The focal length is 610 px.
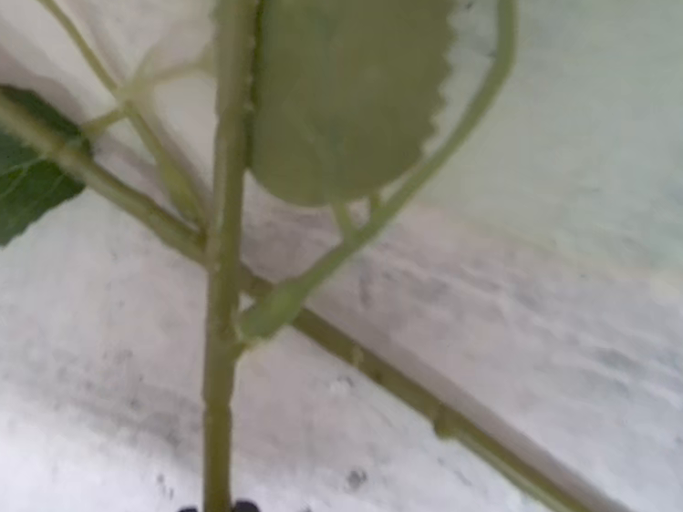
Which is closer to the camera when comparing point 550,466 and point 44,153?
point 44,153

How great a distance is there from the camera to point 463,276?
0.364 ft

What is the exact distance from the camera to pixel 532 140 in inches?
4.20

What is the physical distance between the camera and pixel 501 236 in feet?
0.36

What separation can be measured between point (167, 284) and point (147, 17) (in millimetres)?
43

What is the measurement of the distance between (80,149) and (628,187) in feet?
0.29

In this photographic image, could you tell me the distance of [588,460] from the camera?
119 mm

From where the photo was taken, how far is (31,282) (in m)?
0.10

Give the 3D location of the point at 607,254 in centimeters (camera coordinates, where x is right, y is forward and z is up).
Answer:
(4.2, 11.2, 0.1)

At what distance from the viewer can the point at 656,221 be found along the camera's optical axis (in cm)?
11.1

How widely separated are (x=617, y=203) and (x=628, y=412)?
34 mm

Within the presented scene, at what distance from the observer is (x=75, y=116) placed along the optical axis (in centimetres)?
9.7

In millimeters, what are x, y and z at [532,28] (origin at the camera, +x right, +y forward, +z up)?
(29, 102, 34)

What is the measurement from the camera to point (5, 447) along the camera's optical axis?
10.8cm

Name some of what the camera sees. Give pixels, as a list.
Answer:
- thin green stem (234, 141)

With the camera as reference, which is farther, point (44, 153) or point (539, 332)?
point (539, 332)
